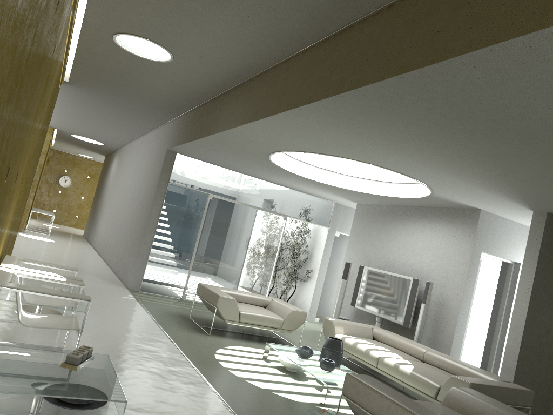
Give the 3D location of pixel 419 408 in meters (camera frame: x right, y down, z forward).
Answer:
(0.99, 1.39, 3.30)

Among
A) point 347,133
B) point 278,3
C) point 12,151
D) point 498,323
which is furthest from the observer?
point 498,323

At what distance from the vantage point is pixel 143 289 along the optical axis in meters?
8.94

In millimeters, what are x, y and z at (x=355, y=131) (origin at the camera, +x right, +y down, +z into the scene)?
(774, -747, 4683)

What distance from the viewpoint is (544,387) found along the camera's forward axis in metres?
6.30

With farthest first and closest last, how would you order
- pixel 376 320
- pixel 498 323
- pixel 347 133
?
pixel 376 320
pixel 498 323
pixel 347 133

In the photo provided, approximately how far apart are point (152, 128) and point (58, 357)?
25.9 ft

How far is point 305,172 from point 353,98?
4443mm

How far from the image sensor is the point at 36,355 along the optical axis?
3285 millimetres

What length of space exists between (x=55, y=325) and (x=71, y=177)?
65.6 ft

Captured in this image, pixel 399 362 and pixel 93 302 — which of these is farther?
pixel 93 302

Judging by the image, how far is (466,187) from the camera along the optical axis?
592 centimetres

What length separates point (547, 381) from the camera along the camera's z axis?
6.33 meters

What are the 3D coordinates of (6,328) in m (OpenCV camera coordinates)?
(-2.65, 1.19, 4.71)

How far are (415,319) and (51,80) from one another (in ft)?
20.3

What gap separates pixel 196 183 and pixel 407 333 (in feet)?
15.5

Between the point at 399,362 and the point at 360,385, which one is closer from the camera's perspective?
the point at 360,385

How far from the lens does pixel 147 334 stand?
5884 mm

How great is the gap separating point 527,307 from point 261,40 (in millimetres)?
4673

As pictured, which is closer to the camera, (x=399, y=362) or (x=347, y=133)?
(x=347, y=133)

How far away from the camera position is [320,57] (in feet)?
13.9

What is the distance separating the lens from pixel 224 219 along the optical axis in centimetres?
954

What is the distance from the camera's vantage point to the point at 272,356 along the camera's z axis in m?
6.37
